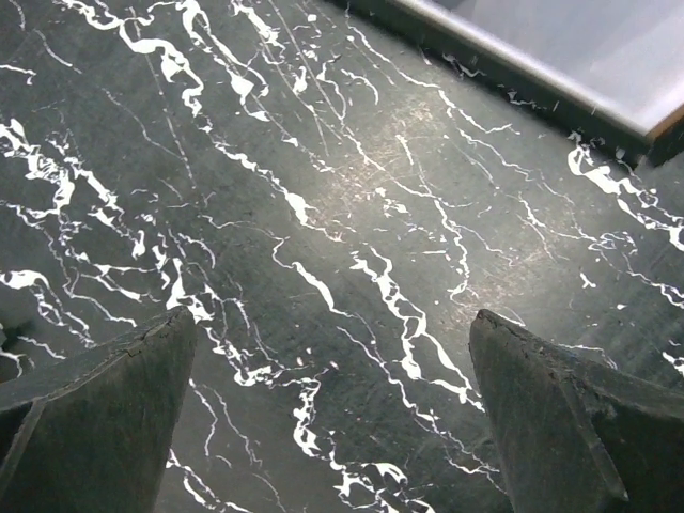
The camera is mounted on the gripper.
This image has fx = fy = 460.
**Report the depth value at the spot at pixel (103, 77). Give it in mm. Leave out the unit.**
381

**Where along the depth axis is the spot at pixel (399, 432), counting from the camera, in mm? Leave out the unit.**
381

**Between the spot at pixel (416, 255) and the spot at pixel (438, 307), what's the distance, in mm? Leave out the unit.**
46

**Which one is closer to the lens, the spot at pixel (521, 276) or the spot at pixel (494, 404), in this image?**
spot at pixel (494, 404)

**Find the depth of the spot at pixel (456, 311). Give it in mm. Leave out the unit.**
379

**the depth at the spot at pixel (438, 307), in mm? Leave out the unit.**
379

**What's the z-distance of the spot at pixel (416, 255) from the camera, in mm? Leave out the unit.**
379

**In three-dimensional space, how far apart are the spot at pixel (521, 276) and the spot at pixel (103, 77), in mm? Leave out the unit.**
382

